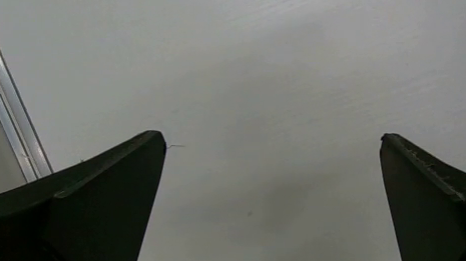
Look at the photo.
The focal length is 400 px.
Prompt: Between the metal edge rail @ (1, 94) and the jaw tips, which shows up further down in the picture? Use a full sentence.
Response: The jaw tips are further down in the picture.

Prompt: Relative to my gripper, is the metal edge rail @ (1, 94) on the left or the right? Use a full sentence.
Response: Horizontally, the metal edge rail @ (1, 94) is offset from the gripper to the left.

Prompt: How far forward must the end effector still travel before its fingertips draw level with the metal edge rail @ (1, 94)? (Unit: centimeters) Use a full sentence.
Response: The approach depth from the fingertips to the metal edge rail @ (1, 94) is about 14.2 centimeters.

